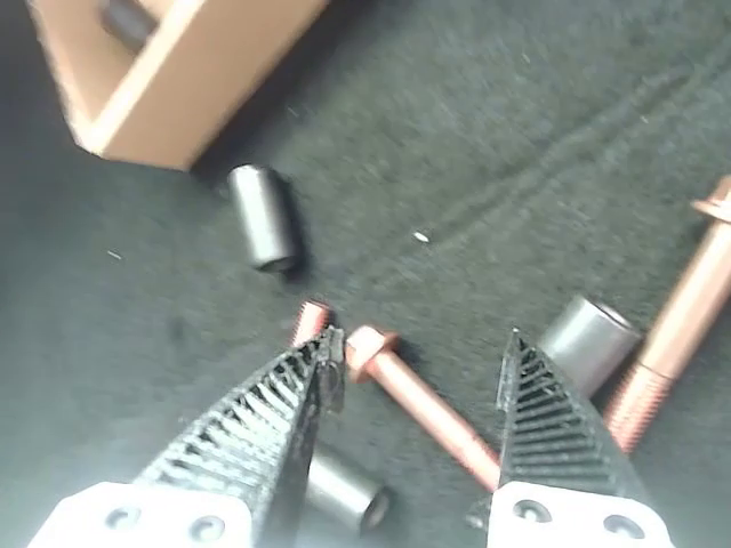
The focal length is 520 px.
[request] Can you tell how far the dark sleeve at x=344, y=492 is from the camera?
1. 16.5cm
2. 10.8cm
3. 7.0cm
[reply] 1
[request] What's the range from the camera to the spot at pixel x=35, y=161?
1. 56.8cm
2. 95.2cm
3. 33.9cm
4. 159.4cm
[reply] 3
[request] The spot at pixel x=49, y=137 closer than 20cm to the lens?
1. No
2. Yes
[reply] 1
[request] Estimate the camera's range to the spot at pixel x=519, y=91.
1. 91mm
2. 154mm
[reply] 2
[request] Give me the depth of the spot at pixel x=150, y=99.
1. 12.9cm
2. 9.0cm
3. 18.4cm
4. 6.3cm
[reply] 3
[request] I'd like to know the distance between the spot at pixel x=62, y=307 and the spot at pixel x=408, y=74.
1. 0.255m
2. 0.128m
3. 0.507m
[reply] 1
